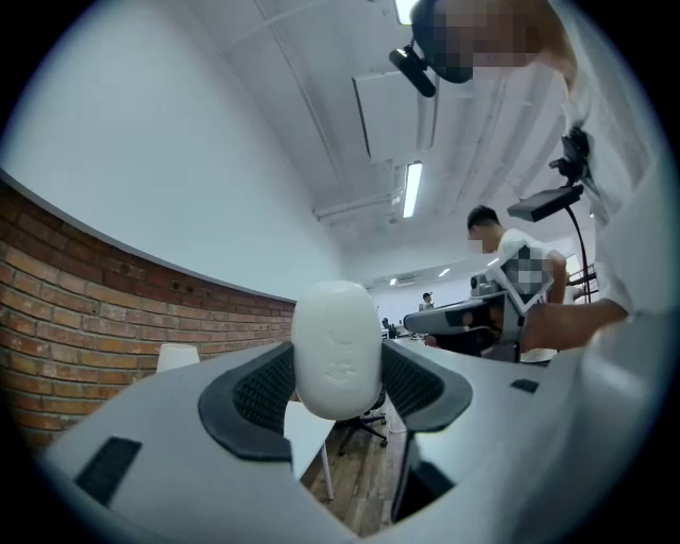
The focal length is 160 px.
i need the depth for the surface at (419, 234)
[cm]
372.0 cm
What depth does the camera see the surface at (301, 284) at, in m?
1.546 m
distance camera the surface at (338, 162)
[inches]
78.9 in
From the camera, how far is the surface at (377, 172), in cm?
224.8 cm
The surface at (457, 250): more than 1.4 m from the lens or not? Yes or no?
yes
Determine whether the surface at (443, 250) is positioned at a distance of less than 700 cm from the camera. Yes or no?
yes
